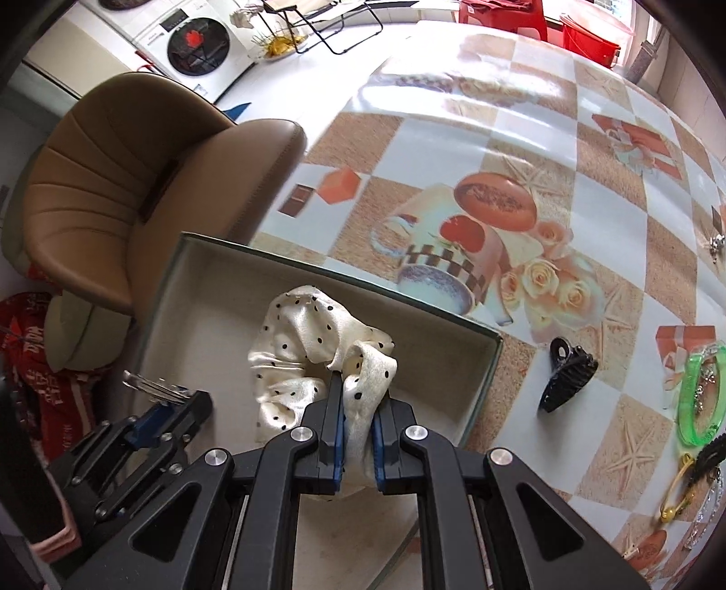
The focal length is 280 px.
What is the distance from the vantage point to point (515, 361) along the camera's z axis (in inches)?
4.90

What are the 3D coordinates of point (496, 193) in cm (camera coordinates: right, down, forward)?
(8.6, -7.1, 14.4)

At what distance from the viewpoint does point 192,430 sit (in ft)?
0.442

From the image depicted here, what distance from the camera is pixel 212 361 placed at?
0.174 metres

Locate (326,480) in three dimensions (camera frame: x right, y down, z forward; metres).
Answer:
(-0.007, 0.044, 0.063)

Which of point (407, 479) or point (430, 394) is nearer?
point (407, 479)

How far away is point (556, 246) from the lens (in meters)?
0.127

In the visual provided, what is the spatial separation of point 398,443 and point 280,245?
150mm

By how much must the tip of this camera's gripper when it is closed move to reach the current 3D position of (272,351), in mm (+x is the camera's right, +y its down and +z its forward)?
(-41, -17, 0)

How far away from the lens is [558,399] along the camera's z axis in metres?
0.105

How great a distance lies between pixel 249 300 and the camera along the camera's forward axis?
172 millimetres

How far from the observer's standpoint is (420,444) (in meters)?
0.072

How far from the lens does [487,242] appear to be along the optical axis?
141 mm

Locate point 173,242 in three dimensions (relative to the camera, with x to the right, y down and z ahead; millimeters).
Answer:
(-330, -123, 418)

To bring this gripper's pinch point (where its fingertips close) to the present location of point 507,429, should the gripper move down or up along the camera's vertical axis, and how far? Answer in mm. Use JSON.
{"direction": "down", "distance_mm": 24}

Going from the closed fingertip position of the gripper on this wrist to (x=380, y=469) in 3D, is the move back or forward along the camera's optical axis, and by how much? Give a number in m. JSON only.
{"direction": "back", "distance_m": 0.061}

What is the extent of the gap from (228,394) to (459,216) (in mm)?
182

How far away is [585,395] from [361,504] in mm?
136

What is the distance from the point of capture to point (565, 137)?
0.432 feet

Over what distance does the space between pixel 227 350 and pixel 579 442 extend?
0.728 feet

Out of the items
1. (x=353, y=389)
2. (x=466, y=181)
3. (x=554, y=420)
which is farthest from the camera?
(x=466, y=181)

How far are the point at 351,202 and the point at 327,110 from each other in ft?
3.817

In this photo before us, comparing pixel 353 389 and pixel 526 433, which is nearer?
pixel 353 389

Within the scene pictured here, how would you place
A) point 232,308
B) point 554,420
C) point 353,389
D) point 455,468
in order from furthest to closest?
1. point 232,308
2. point 554,420
3. point 353,389
4. point 455,468

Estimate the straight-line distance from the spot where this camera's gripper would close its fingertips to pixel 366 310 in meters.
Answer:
0.037

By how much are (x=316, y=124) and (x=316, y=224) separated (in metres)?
1.115

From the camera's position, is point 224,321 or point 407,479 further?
point 224,321
